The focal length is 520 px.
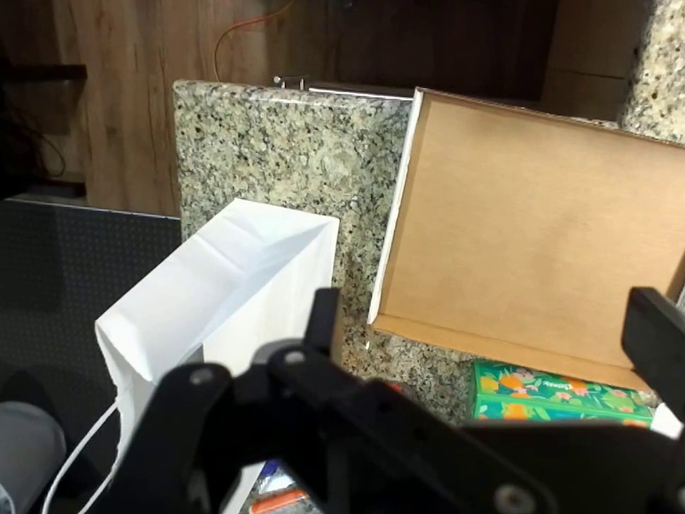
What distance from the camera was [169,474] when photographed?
85 mm

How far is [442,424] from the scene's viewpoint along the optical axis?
0.09 metres

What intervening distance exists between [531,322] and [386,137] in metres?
0.32

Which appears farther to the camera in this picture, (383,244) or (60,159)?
(60,159)

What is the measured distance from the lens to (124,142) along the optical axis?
66.49 inches

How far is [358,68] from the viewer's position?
1472 millimetres

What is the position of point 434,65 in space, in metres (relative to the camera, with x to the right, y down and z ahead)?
(0.255, -0.531, 1.432)

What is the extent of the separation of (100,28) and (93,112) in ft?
0.80

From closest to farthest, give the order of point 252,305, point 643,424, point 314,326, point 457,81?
point 314,326 < point 252,305 < point 643,424 < point 457,81

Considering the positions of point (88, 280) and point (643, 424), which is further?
point (88, 280)

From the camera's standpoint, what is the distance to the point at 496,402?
0.67m

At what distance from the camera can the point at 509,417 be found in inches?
26.41

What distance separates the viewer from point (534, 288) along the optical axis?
69.5cm

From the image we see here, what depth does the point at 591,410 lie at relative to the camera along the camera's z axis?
25.59 inches

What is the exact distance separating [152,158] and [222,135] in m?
1.08

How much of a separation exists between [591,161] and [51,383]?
2132 mm

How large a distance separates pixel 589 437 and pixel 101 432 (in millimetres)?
2347

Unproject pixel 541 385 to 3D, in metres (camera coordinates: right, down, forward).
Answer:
(0.270, 0.175, 0.688)

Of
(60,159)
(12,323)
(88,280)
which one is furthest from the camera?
(12,323)

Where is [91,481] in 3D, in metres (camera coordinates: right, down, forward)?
(-1.014, 0.916, 2.232)

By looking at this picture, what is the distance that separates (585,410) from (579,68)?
0.60 meters

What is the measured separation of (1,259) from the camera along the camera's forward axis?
6.355ft

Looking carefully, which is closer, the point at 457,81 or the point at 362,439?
the point at 362,439
